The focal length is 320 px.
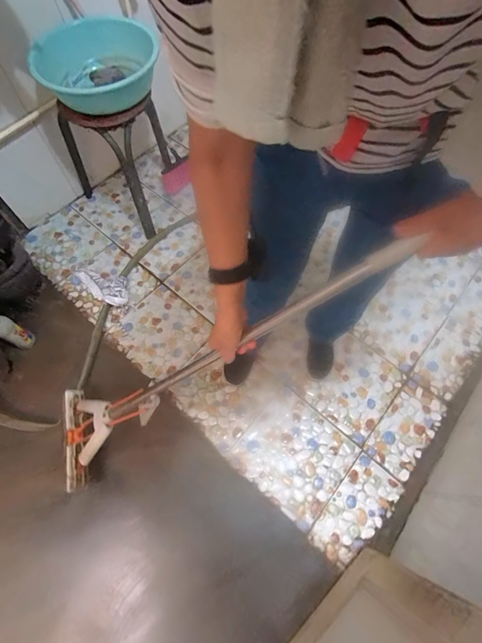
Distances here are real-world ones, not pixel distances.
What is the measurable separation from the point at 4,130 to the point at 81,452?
108.2cm

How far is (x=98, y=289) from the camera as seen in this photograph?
47.00 inches

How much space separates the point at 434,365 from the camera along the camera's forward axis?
1.06 meters

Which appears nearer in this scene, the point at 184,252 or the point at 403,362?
the point at 403,362

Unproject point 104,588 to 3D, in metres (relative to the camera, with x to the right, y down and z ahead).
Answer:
(-0.347, 0.676, 0.826)

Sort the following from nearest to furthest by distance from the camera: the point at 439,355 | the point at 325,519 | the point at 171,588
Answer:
the point at 171,588
the point at 325,519
the point at 439,355

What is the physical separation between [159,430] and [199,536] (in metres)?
0.30

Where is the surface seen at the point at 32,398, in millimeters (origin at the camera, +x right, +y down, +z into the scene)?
(-682, 249, 1051)

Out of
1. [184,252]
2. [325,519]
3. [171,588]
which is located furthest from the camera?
[184,252]

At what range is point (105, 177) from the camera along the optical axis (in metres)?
1.45

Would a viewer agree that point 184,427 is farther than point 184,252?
No

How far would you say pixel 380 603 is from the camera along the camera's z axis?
2.041 ft

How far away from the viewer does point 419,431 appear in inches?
38.83

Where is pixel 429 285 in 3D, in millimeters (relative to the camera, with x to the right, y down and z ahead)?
(714, -138, 1227)

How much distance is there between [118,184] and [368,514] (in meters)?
1.55

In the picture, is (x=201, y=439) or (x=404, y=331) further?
(x=404, y=331)

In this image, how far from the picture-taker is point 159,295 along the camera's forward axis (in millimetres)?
1220

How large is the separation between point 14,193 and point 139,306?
67.0 cm

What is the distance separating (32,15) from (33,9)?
1.6 centimetres

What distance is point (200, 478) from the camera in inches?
37.06

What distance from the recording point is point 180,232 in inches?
52.97

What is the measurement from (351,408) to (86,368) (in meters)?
0.87

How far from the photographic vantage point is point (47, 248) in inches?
50.62
